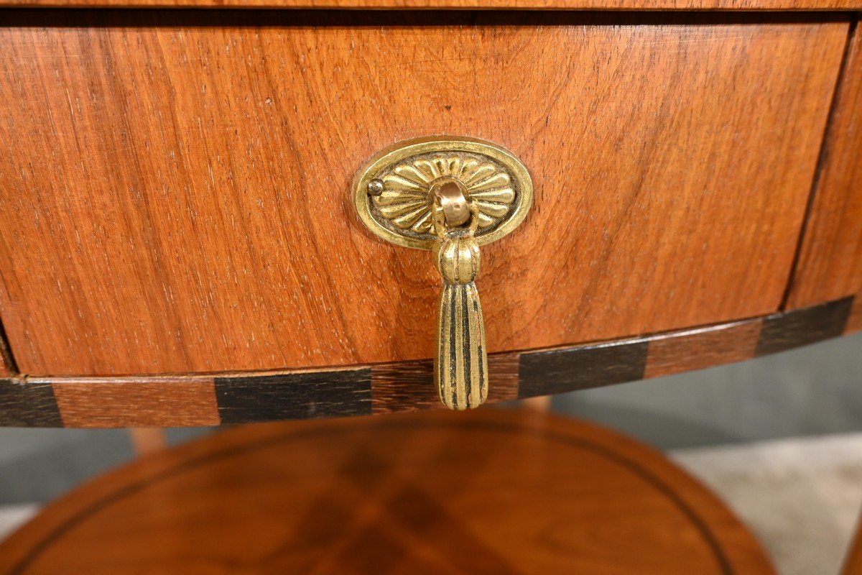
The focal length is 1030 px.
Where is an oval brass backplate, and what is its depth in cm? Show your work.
Position in the image: (435, 167)
Endpoints: (354, 193), (531, 182)
Span in the image = √((531 − 354)² + (193 − 182)²) = 177 px
Physical span ≈ 4.3 cm
Depth = focal length × physical span ÷ span in the image = 1030 × 4.3 ÷ 177 = 25.0 cm
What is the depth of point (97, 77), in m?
0.229
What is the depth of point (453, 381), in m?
0.252
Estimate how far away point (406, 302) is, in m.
0.265
